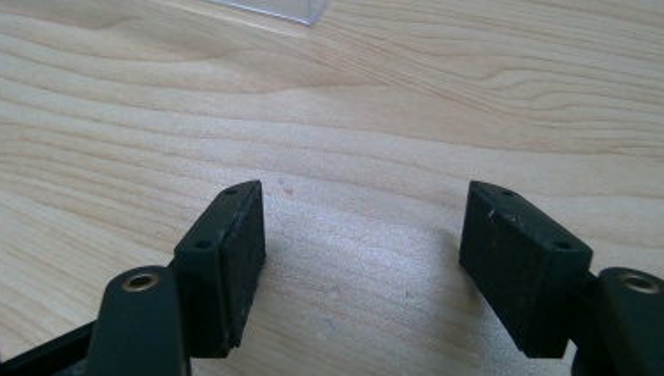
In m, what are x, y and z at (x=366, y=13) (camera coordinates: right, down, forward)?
(0.015, -0.074, 0.164)

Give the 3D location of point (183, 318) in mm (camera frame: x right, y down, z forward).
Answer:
(-23, 20, 59)

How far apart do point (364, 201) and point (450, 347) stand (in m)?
0.05

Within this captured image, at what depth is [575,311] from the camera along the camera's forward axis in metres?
0.07

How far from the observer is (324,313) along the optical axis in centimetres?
10.2

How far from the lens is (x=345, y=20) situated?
6.36 inches

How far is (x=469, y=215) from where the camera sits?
90 mm

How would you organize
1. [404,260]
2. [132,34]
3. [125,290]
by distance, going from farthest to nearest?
1. [132,34]
2. [404,260]
3. [125,290]

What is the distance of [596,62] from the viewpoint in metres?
0.15

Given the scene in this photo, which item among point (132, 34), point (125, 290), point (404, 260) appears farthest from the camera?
point (132, 34)

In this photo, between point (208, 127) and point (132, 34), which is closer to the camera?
point (208, 127)

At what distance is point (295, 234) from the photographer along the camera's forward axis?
114 mm

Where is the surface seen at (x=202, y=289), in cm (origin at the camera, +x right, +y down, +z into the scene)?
(-2.3, 1.8, 6.7)

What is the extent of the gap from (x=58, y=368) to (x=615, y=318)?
0.09m

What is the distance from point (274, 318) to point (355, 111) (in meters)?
0.07

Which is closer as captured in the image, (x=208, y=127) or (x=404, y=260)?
(x=404, y=260)

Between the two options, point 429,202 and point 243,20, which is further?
point 243,20

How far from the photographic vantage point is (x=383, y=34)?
0.16 m

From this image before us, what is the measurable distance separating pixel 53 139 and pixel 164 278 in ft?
0.33

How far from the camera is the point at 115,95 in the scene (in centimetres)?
14.1

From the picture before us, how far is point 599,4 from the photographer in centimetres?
16.7

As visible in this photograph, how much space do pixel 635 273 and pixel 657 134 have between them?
0.10m

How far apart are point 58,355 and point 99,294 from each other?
0.162ft
